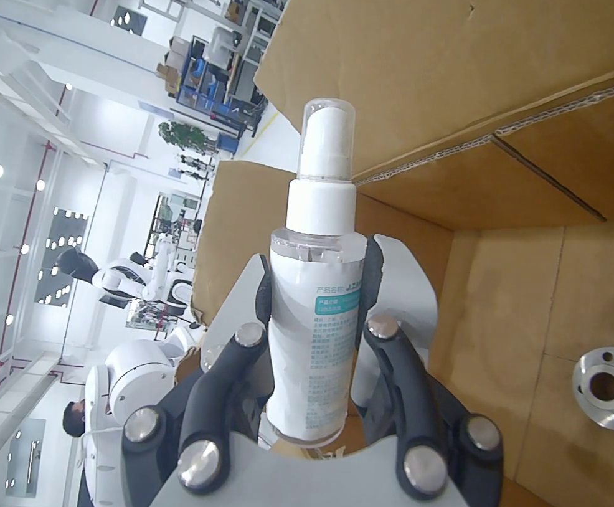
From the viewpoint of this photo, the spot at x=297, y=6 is 17.2cm away.
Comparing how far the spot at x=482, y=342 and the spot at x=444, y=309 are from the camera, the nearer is the spot at x=482, y=342.
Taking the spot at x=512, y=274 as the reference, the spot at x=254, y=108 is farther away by 492.4cm.
